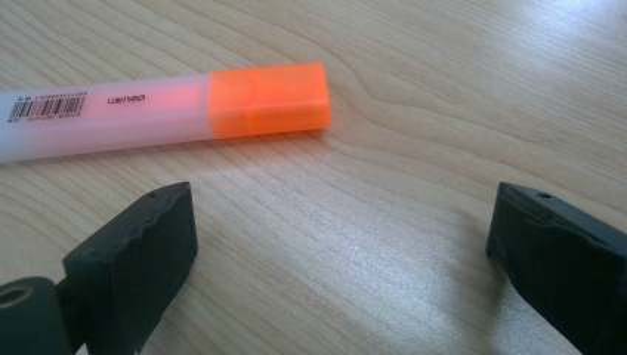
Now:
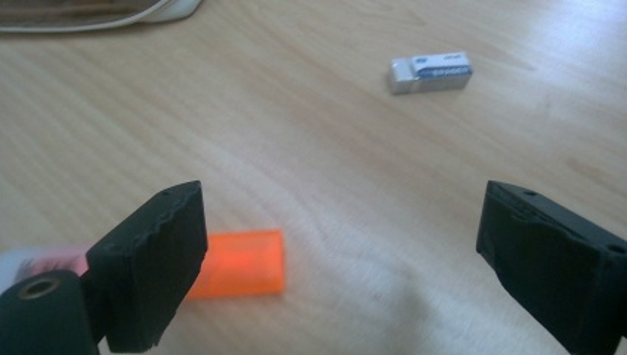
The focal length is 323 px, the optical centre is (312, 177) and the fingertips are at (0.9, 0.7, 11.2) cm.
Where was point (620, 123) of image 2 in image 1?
out of view
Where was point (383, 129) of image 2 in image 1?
out of view
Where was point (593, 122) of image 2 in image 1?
out of view
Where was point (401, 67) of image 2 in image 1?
out of view
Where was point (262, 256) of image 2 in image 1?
[305, 85]
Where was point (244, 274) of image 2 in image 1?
[286, 102]
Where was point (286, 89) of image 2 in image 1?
out of view
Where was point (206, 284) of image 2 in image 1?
[241, 117]
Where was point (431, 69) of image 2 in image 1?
out of view
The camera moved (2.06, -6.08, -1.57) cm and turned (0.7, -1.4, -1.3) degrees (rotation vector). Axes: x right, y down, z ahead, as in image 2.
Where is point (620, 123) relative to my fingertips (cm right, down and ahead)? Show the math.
In image 1: out of view, so can't triangulate
Depth ≈ 17.0 cm
Right of the camera = (x − centre x) × depth ÷ focal length = (620 − 312) × 17.0 ÷ 323 = 16.2 cm
Down from the camera = (y − centre y) × depth ÷ focal length = (123 − 177) × 17.0 ÷ 323 = -2.8 cm
Offset = (right, down, depth) − fingertips = (16.2, -2.8, 17.0) − (0.9, 0.7, 11.2) = (15.3, -3.5, 5.8) cm
Between the fingers? no
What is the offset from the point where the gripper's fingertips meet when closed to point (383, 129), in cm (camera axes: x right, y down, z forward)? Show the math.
In image 1: out of view, so can't triangulate
Depth ≈ 17.1 cm
Right of the camera = (x − centre x) × depth ÷ focal length = (383 − 312) × 17.1 ÷ 323 = 3.8 cm
Down from the camera = (y − centre y) × depth ÷ focal length = (129 − 177) × 17.1 ÷ 323 = -2.5 cm
Offset = (right, down, depth) − fingertips = (3.8, -2.5, 17.1) − (0.9, 0.7, 11.2) = (2.9, -3.2, 5.9) cm
Between the fingers? no
